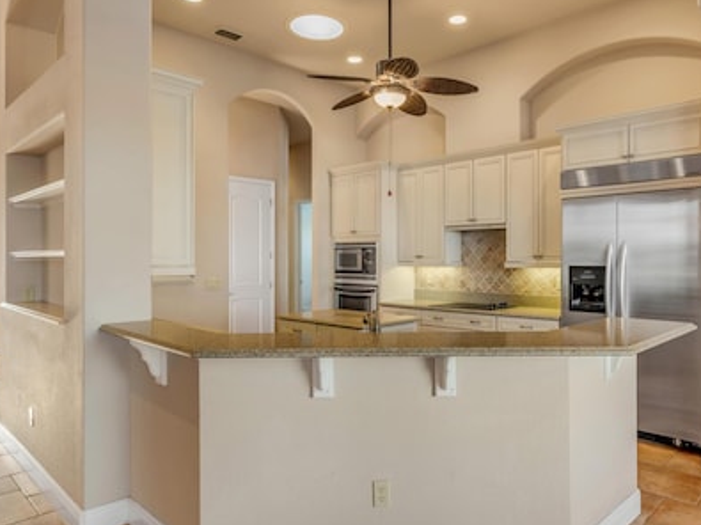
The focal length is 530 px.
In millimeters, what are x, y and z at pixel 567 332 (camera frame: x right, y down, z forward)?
(966, 311, 2296)

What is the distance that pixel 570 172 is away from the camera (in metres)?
4.05

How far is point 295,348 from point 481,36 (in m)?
4.15

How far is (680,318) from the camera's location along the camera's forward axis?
347cm

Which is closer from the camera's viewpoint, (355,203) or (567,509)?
(567,509)

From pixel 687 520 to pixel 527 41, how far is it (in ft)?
13.4

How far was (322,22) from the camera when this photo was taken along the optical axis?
483 cm

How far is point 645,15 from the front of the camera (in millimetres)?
4060

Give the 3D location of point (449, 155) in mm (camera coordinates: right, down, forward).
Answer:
(1018, -1088, 5286)

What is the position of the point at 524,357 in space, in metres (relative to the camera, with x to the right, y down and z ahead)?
(0.72, 0.39, 2.14)

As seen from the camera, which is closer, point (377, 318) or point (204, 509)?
point (204, 509)

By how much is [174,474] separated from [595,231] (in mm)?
3249

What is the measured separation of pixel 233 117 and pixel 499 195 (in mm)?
3653

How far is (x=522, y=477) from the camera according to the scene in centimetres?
217

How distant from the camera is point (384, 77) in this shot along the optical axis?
368 cm

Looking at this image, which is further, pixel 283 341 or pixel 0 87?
pixel 0 87

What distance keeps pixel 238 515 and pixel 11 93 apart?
3.53 m

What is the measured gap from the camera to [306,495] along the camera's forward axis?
2.21m

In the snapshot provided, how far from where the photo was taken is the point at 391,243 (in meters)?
5.76

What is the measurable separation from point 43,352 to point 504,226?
148 inches

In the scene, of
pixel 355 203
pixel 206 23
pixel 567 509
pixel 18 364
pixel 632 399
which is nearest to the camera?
pixel 567 509

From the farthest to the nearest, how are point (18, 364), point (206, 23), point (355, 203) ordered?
point (355, 203) > point (206, 23) > point (18, 364)

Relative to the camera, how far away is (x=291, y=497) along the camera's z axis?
2.22 m
